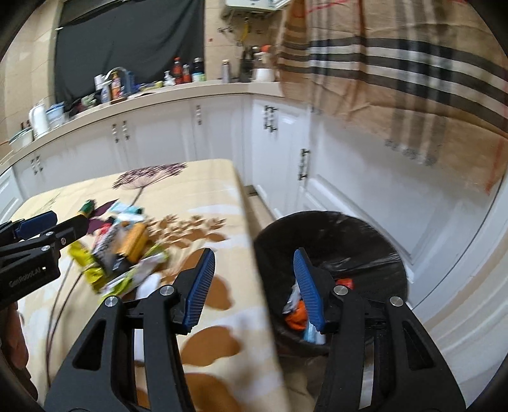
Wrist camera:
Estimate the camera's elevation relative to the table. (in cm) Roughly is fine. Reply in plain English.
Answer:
The camera is at 16cm.
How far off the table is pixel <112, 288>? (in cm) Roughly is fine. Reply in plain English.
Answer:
Its height is 2cm.
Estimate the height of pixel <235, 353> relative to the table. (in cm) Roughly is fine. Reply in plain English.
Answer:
Its height is 0cm.
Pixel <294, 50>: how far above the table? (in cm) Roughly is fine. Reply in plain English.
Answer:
Its height is 27cm.
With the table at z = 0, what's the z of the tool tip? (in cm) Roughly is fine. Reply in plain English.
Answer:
The tips are 5cm up.
